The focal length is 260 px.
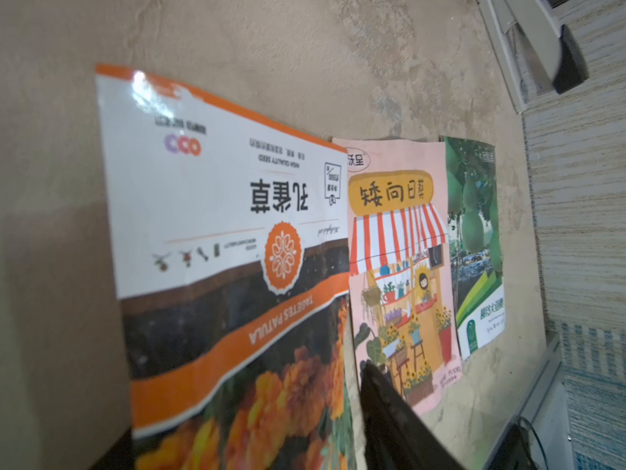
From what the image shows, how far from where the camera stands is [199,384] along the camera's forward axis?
0.269 ft

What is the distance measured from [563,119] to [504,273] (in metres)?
0.255

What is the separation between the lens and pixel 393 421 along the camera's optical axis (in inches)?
2.96

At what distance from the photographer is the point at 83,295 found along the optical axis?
7.1cm

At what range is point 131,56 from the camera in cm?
8.1

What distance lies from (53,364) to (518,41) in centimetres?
45.3

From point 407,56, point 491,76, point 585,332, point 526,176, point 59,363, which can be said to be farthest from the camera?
point 585,332

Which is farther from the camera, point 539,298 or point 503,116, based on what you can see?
point 539,298

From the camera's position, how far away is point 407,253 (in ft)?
0.601

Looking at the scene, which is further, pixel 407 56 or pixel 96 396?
pixel 407 56

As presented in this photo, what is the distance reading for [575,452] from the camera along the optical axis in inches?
18.27

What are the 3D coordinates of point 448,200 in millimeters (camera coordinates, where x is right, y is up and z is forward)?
(107, 26, 226)

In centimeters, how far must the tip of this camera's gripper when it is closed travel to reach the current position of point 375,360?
7.9

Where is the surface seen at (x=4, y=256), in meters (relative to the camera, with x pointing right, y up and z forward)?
(-0.083, -0.006, 0.061)

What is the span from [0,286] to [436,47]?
303 mm

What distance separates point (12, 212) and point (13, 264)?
13 millimetres

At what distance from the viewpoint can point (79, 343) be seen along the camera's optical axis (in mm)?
70

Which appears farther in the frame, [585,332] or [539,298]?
[585,332]

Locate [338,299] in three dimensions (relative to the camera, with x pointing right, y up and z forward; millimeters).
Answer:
(12, -30, 138)

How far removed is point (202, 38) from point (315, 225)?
0.086m

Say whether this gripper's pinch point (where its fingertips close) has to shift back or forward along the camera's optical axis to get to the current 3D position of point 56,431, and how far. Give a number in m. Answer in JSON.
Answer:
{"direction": "back", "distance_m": 0.029}

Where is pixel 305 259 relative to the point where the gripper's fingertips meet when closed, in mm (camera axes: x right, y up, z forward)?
(8, 38, 22)

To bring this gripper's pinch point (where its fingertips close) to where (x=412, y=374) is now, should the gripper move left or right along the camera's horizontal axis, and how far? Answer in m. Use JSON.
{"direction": "right", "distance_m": 0.075}

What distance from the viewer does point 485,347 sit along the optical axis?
0.879 ft

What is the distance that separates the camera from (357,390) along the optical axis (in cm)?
14.8

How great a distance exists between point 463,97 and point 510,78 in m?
0.134

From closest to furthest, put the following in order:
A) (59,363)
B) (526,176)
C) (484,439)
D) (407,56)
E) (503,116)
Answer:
(59,363)
(407,56)
(484,439)
(503,116)
(526,176)
